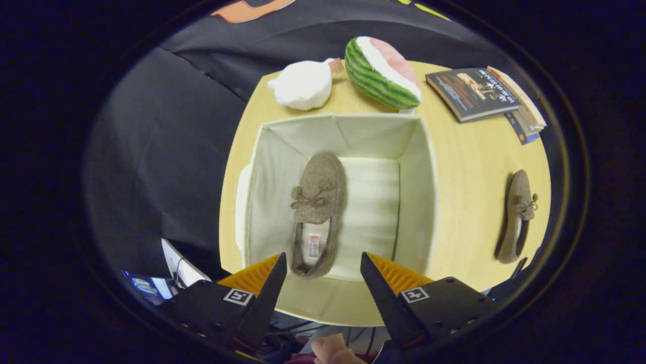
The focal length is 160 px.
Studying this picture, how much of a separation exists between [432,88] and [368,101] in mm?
209

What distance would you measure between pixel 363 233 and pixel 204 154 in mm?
834

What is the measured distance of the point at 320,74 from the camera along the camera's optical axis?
27.6 centimetres

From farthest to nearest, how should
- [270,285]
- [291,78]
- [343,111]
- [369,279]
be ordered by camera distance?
[343,111]
[291,78]
[369,279]
[270,285]

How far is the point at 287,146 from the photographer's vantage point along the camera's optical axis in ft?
0.788

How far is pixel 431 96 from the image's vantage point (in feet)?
0.968

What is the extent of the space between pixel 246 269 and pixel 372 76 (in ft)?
1.213

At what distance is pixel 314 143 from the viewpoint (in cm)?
24.6

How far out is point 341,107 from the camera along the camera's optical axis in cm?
35.1

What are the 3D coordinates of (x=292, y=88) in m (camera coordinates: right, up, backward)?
(-0.076, 0.236, -0.285)

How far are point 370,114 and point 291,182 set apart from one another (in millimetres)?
170

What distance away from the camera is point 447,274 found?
0.686 feet

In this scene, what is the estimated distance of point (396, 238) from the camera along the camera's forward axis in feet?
0.845

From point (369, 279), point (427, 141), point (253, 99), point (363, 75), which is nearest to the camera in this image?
point (369, 279)

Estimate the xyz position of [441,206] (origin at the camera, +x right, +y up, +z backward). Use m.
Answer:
(0.216, -0.046, -0.251)

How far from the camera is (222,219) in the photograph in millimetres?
368

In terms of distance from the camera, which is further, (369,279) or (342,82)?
(342,82)

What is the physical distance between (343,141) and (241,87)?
789 millimetres

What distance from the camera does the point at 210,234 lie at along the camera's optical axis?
2.540ft

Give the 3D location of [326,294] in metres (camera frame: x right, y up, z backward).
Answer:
(-0.003, -0.200, -0.200)

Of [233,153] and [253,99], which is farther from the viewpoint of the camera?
[253,99]

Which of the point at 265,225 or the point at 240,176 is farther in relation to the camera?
the point at 240,176

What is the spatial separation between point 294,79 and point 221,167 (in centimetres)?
72.5
